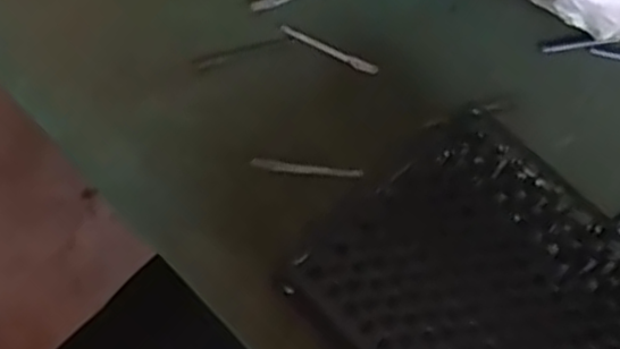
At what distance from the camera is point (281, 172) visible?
48.2 centimetres

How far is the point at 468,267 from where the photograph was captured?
39.2cm

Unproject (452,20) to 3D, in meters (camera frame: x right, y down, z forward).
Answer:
(0.091, -0.098, 0.517)

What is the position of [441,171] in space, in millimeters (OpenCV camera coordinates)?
(66, -1, 411)

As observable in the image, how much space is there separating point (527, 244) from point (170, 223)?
0.649ft

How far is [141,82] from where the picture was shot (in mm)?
502

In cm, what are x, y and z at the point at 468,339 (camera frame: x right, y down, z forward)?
(7.4, 7.8, 38.2)

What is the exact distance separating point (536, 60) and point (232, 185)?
209 mm

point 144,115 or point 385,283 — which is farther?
point 144,115

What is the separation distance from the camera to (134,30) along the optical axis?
516 mm

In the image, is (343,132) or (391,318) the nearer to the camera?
(391,318)

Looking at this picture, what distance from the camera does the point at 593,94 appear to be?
0.51 metres

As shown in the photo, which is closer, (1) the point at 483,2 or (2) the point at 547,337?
(2) the point at 547,337

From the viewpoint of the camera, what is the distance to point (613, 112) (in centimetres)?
51.0

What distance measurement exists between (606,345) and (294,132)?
0.21 metres

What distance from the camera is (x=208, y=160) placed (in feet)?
1.58

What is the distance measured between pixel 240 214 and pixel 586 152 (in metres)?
0.21

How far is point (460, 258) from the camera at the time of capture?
0.39m

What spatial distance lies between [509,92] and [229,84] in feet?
0.57

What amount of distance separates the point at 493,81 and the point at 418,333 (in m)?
0.19

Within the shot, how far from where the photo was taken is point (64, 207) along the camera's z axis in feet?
3.57
